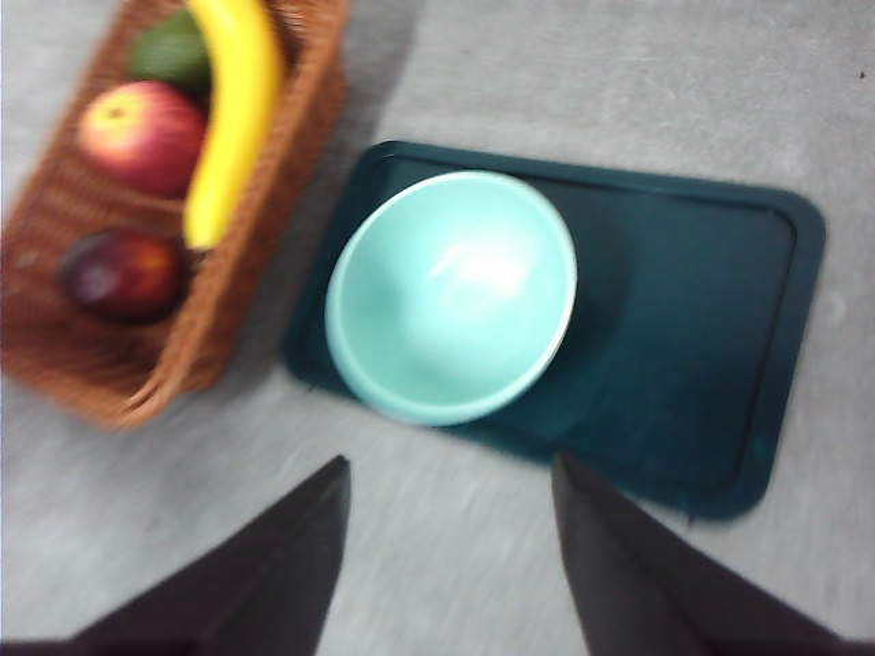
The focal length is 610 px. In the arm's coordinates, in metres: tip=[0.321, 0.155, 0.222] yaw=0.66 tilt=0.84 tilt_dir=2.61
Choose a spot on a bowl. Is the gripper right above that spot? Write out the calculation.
Bowl: at (453, 294)
Where the gripper would land: (606, 538)
Gap right in the image: about -0.068 m
Gap up in the image: about 0.129 m
Image right, in the arm's axes = (cos(yaw), sin(yaw)) = (cos(0.66), sin(0.66)) = (0.790, 0.613)
Image up, in the arm's axes = (-sin(yaw), cos(yaw)) = (-0.613, 0.790)
Move = gap right * image right + gap up * image up = -0.068 * (0.790, 0.613) + 0.129 * (-0.613, 0.790) = (-0.133, 0.060) m
New position = tip + move = (0.321, 0.155) + (-0.133, 0.060) = (0.188, 0.215) m
Distance to move = sqrt((-0.133)^2 + 0.060^2) = 0.146 m
Lined up (within 0.02 m)? 0.146 >= 0.02, so no
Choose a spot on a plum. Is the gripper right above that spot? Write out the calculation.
Plum: at (123, 274)
Where the gripper would land: (606, 538)
Gap right in the image: about -0.246 m
Gap up in the image: about 0.144 m
Image right, in the arm's axes = (cos(yaw), sin(yaw)) = (cos(0.66), sin(0.66)) = (0.790, 0.613)
Image up, in the arm's axes = (-sin(yaw), cos(yaw)) = (-0.613, 0.790)
Move = gap right * image right + gap up * image up = -0.246 * (0.790, 0.613) + 0.144 * (-0.613, 0.790) = (-0.283, -0.037) m
New position = tip + move = (0.321, 0.155) + (-0.283, -0.037) = (0.038, 0.118) m
Distance to move = sqrt((-0.283)^2 + (-0.037)^2) = 0.285 m
Lined up (within 0.02 m)? 0.285 >= 0.02, so no
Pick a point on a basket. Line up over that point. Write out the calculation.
Basket: at (205, 336)
Where the gripper would land: (606, 538)
Gap right in the image: about -0.193 m
Gap up in the image: about 0.103 m
Image right, in the arm's axes = (cos(yaw), sin(yaw)) = (cos(0.66), sin(0.66)) = (0.790, 0.613)
Image up, in the arm's axes = (-sin(yaw), cos(yaw)) = (-0.613, 0.790)
Move = gap right * image right + gap up * image up = -0.193 * (0.790, 0.613) + 0.103 * (-0.613, 0.790) = (-0.216, -0.037) m
New position = tip + move = (0.321, 0.155) + (-0.216, -0.037) = (0.105, 0.118) m
Distance to move = sqrt((-0.216)^2 + (-0.037)^2) = 0.219 m
Already lined up (within 0.02 m)? 0.219 >= 0.02, so no
